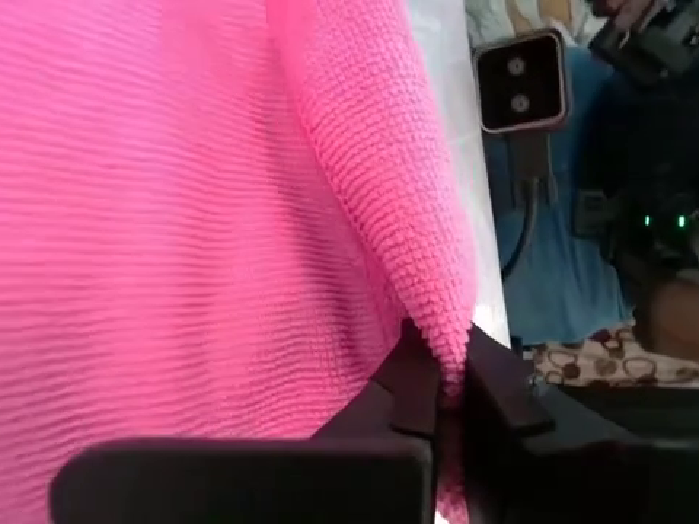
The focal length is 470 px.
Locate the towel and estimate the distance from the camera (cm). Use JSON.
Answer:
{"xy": [431, 323], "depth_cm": 8.9}

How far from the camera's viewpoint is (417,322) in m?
0.090

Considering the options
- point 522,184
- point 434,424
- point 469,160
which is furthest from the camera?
point 522,184

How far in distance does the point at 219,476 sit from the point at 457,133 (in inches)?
7.45

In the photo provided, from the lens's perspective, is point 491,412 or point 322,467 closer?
point 322,467

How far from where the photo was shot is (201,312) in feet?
0.345

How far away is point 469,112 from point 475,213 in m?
0.046

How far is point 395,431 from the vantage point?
6.0cm

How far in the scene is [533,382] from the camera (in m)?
0.071

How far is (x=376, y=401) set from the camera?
6.8cm

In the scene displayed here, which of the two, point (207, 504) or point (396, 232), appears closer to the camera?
point (207, 504)

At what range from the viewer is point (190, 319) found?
0.337 feet

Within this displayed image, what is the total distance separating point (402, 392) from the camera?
0.232 ft

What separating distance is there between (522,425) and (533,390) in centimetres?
1.0

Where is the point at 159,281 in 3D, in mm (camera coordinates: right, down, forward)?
(-37, 4, 98)

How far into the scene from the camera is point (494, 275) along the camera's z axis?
0.736 ft

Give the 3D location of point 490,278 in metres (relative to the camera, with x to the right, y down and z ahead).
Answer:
(0.067, 0.008, 0.219)
